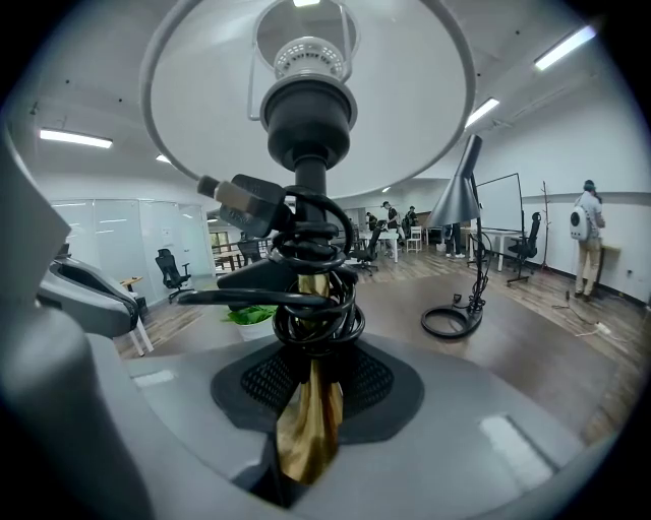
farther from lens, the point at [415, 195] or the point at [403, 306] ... the point at [415, 195]
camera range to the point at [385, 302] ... 520mm
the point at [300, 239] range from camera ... 82mm
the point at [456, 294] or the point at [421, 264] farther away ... the point at [421, 264]
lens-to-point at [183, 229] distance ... 3706mm
